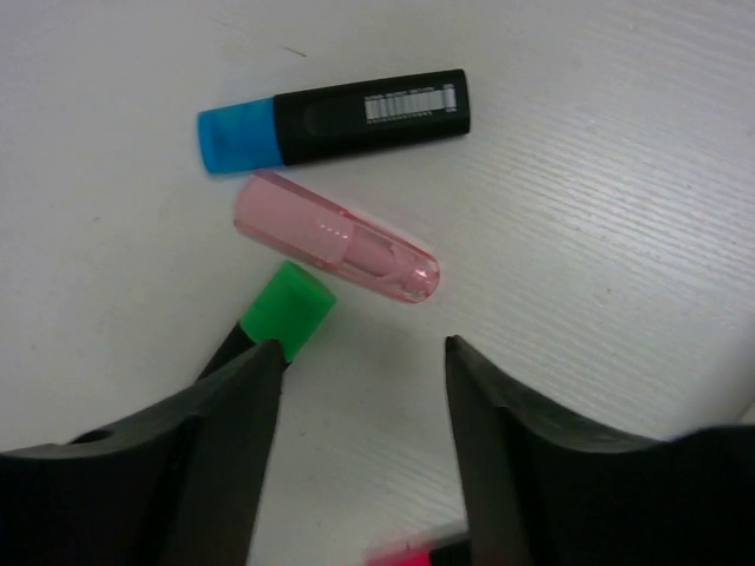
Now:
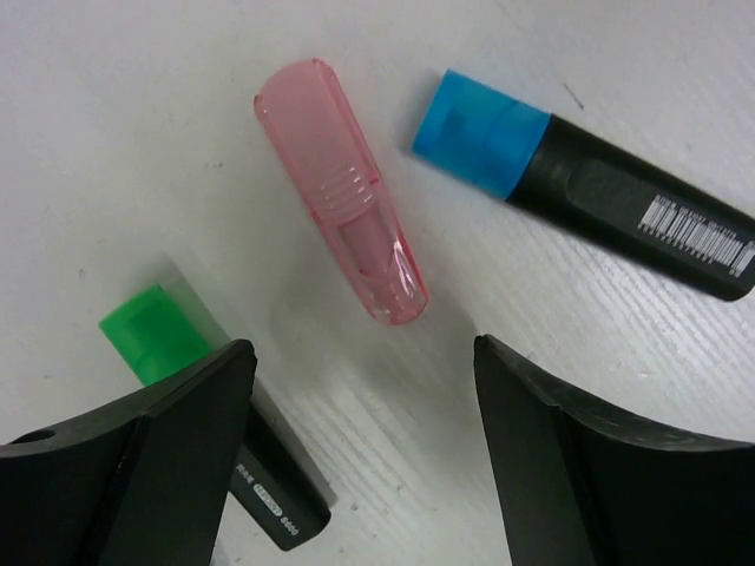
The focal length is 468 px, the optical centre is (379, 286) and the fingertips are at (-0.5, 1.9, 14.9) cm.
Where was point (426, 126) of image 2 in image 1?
[205, 156]
